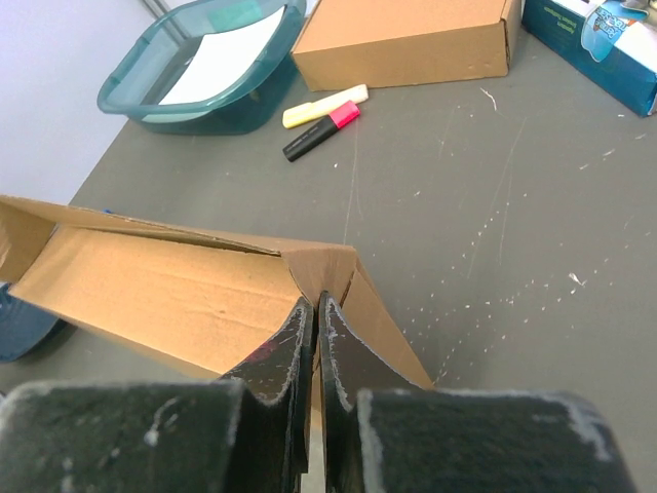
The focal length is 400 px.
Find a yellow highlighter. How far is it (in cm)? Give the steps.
Pixel: (306, 112)
Endpoints: (282, 121), (366, 90)
Apparent size = sqrt((366 - 282)^2 + (121 - 90)^2) = 90 px
Physical size: about 11.6 cm
Distance = focal length * physical size / apparent size = 400 * 11.6 / 90 = 51.6 cm
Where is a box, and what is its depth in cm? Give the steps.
Pixel: (375, 43)
Endpoints: (295, 45), (514, 45)
Apparent size = 514 - 295 = 219 px
Physical size: about 26.3 cm
Distance = focal length * physical size / apparent size = 400 * 26.3 / 219 = 48.0 cm
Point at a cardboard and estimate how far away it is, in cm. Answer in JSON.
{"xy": [192, 298], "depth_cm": 20.4}
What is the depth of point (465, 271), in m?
0.34
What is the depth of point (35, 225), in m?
0.29
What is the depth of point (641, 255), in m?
0.29
